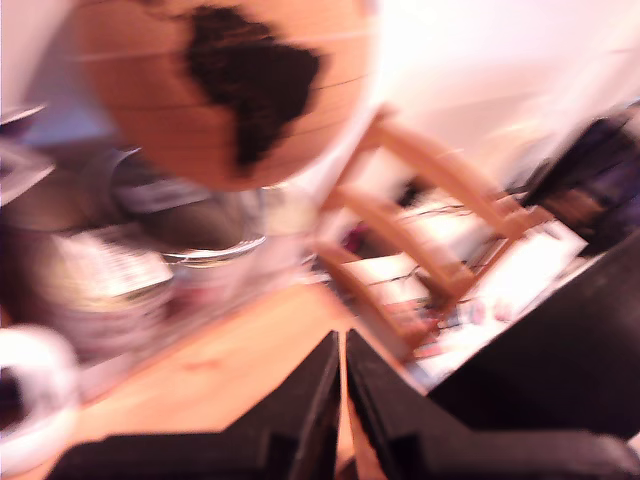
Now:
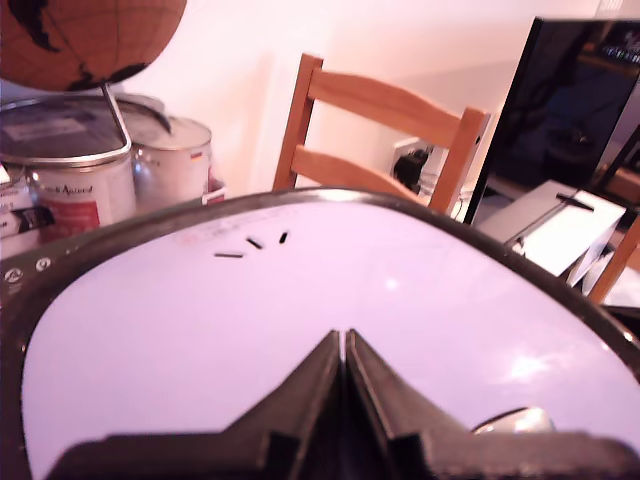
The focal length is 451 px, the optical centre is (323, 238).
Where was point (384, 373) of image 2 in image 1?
on the gripper
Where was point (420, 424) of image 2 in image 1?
on the gripper
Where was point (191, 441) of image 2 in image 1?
on the gripper
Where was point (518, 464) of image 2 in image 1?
on the gripper
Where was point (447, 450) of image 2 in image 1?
on the gripper
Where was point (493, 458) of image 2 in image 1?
on the gripper
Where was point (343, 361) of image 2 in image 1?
on the gripper
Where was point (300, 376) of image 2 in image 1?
on the gripper
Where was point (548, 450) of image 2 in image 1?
on the gripper
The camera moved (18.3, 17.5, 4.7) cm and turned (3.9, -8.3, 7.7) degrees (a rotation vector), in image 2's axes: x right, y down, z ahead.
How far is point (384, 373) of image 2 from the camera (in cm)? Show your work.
In image 1: it moves with the camera, so can't triangulate
Estimated depth: about 10.2 cm
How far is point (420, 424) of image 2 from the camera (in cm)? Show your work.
In image 1: it moves with the camera, so can't triangulate
Estimated depth: about 8.0 cm
